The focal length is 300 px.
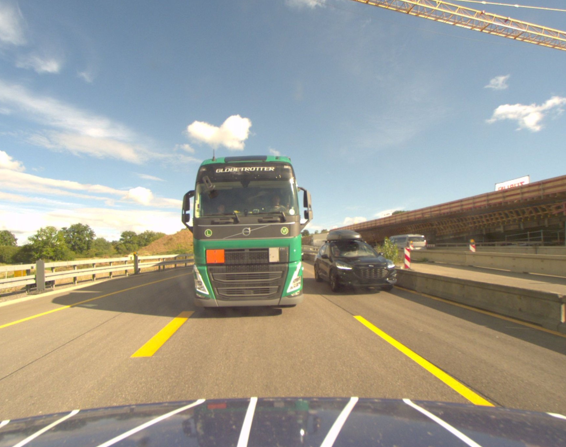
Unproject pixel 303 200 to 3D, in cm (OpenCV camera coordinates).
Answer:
(42, -53, 716)

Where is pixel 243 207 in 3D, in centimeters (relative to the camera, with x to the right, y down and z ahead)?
(-111, -44, 802)

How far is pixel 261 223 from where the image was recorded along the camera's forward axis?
20.3ft

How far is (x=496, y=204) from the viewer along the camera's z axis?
103 ft

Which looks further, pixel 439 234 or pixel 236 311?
pixel 439 234

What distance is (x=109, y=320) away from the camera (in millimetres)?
6628

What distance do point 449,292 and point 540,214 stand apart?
30.0 metres

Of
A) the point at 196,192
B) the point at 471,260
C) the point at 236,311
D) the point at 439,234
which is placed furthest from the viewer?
the point at 439,234

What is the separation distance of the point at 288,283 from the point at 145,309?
13.8 ft

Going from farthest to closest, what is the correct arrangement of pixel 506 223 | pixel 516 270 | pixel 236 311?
pixel 506 223, pixel 516 270, pixel 236 311

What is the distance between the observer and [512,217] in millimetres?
32062

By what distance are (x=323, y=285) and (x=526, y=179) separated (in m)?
25.9

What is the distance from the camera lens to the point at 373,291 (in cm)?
1022

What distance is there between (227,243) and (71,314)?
5.10 metres

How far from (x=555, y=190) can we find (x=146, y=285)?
30.8 meters

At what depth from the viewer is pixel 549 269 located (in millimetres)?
12207

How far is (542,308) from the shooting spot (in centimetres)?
537

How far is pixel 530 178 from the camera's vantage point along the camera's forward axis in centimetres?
2807

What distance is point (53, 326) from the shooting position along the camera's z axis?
20.1 feet

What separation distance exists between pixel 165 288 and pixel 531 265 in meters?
15.1

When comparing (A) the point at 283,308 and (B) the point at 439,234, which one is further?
(B) the point at 439,234

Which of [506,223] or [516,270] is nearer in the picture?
[516,270]

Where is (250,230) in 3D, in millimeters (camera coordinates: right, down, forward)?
(-716, 153, 6093)
